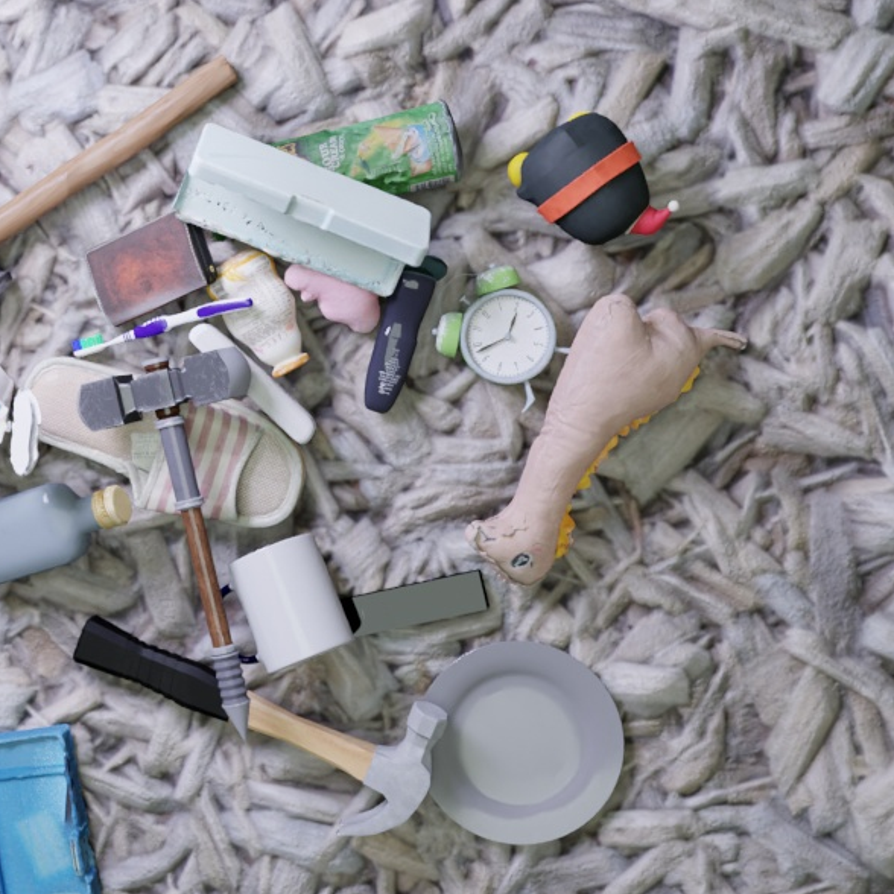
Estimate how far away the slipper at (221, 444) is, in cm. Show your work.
Edges: (13, 415), (301, 491)
True size across the line of sight ≈ 25.9 cm
Size in pixels = √((301 − 13)² + (491 − 415)²) = 298 px
Focal length ≈ 1400 px
Depth = focal length × true size / size in pixels = 1400 × 25.9 / 298 = 121.7 cm
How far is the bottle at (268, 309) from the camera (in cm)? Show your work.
Edges: (226, 258), (296, 369)
True size across the line of sight ≈ 11.3 cm
Size in pixels = √((296 − 226)² + (369 − 258)²) = 131 px
Depth = focal length × true size / size in pixels = 1400 × 11.3 / 131 = 120.8 cm
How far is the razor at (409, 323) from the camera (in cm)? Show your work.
Edges: (430, 255), (372, 411)
True size across the line of sight ≈ 14.2 cm
Size in pixels = √((430 − 372)² + (411 − 255)²) = 166 px
Depth = focal length × true size / size in pixels = 1400 × 14.2 / 166 = 119.8 cm
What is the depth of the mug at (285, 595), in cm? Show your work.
Edges: (265, 546), (311, 658)
True size across the line of sight ≈ 10.3 cm
Size in pixels = √((311 − 265)² + (658 − 546)²) = 121 px
Depth = focal length × true size / size in pixels = 1400 × 10.3 / 121 = 119.2 cm
